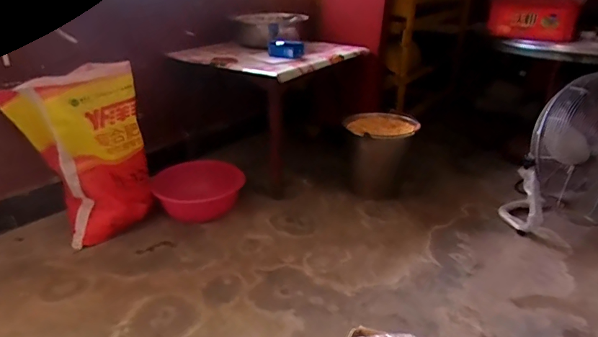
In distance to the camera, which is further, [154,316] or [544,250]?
[544,250]

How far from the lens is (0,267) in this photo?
4.550 ft

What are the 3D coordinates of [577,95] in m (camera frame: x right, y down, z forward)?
(0.984, -0.258, 1.498)

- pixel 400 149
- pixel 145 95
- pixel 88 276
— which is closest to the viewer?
pixel 88 276

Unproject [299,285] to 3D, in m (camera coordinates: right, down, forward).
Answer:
(0.001, 0.358, 1.287)

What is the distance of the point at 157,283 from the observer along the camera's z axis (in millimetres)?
1298

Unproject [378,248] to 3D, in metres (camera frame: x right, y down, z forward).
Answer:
(0.300, 0.303, 1.587)

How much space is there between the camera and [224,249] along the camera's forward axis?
1472 millimetres

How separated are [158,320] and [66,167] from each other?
2.128 ft

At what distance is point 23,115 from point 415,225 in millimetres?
1403

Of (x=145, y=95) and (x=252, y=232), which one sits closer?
(x=252, y=232)

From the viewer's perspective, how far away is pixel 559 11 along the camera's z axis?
1.812m

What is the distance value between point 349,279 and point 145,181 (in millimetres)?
804

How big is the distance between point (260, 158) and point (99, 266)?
813 millimetres

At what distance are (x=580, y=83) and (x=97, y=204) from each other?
5.757ft

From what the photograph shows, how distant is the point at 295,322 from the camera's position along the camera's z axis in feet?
3.846

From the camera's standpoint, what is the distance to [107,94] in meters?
1.364

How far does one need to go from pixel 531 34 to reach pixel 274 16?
125.1 centimetres

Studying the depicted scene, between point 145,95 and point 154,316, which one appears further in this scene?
point 145,95

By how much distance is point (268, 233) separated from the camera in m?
1.558

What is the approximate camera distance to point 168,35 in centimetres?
186.5

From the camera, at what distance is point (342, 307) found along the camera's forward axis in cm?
122.8

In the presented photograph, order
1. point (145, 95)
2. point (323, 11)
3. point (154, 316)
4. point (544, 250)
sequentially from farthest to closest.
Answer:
point (323, 11) → point (145, 95) → point (544, 250) → point (154, 316)
